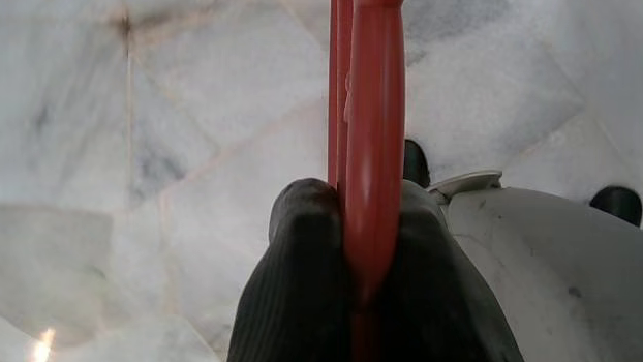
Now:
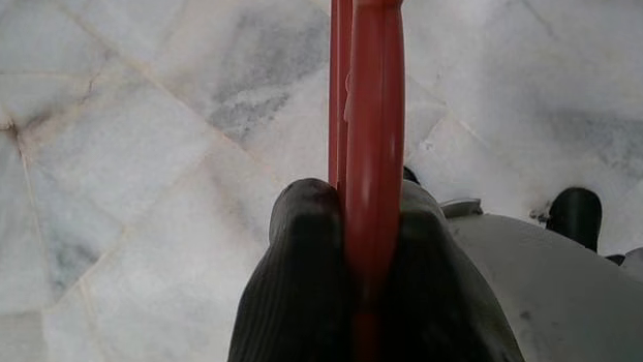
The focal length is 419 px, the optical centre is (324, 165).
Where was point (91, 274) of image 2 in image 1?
[174, 190]
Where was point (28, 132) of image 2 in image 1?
[140, 31]
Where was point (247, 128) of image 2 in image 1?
hidden
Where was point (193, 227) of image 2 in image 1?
[292, 166]
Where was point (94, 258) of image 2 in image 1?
[181, 175]
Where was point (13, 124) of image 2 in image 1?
[127, 19]
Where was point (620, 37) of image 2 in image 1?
out of view
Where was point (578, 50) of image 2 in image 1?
out of view
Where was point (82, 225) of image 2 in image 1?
[175, 139]
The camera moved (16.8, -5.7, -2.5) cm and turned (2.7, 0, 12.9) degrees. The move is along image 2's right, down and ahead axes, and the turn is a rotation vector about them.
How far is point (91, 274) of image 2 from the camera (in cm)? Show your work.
Same point in image 1: (174, 190)
Lens distortion: small
With the camera's turn undone = (174, 190) rotated by (-2.7, 0, -12.9) degrees = (185, 243)
Shift in x = 185 - 91 = 94 px
Pixels from centre = 185 - 324 = -139 px
Depth = (focal length × move right - pixels from centre × move ahead) / shift = (419 × 16.8 - (-139) × (-2.5)) / 94 = (7039.2 - 347.5) / 94 = 6691.7 / 94 = 71.2 cm
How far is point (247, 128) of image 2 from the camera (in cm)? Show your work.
Same point in image 1: hidden, so can't triangulate
Estimated depth ≈ 65.7 cm
